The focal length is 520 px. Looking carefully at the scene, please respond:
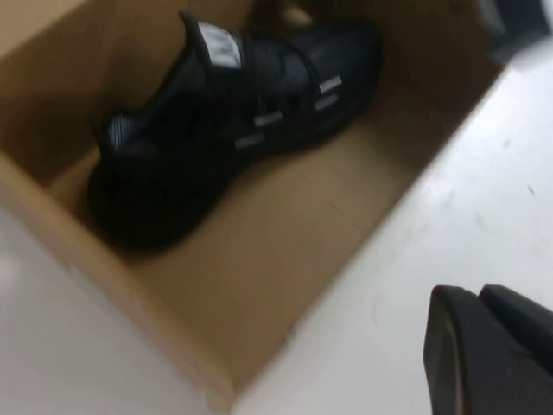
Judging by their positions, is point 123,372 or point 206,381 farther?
point 123,372

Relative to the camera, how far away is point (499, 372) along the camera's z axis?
0.249 feet

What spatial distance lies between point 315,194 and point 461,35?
161mm

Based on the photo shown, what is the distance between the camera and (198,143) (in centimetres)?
34.5

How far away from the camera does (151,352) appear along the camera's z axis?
355mm

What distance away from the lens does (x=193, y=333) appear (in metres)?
0.359

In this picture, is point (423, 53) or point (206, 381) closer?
point (206, 381)

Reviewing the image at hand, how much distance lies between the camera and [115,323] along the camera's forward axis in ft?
1.179

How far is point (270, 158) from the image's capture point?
1.388 feet

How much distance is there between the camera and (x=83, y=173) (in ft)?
1.287

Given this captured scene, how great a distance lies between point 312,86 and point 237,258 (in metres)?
0.138

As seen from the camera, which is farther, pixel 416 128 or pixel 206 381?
pixel 416 128

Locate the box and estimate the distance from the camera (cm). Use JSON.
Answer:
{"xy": [285, 251], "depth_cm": 39.5}

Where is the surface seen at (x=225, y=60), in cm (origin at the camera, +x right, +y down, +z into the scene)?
(-3.0, -9.9, 32.6)

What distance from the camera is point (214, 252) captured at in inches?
15.19

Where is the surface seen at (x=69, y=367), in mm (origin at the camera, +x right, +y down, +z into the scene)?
(-133, 97, 345)

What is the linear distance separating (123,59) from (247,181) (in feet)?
0.414

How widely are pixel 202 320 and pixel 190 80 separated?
0.527 feet
